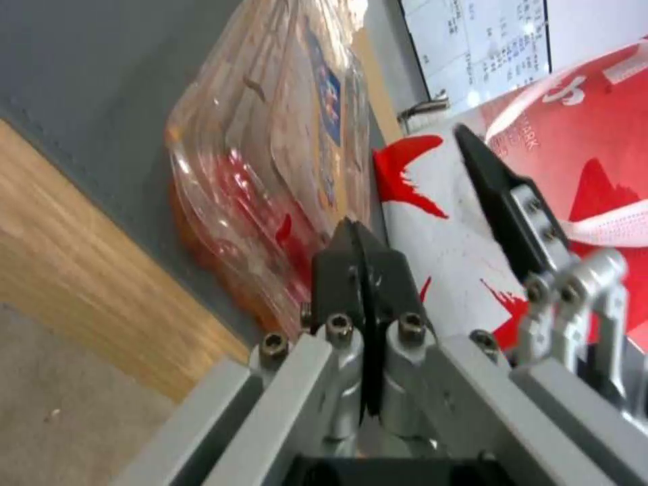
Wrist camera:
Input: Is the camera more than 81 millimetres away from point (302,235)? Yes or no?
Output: Yes.
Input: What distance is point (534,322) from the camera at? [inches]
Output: 5 inches or so.
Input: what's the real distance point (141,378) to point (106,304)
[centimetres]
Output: That's roughly 3 centimetres.
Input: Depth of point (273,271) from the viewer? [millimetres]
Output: I'd say 139 millimetres.
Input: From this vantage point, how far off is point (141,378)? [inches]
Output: 4 inches from the camera.
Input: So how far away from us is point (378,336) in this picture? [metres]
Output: That's 0.10 metres.
